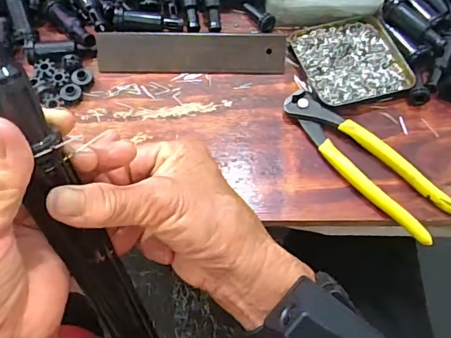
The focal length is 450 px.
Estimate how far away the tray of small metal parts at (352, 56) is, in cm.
43.5
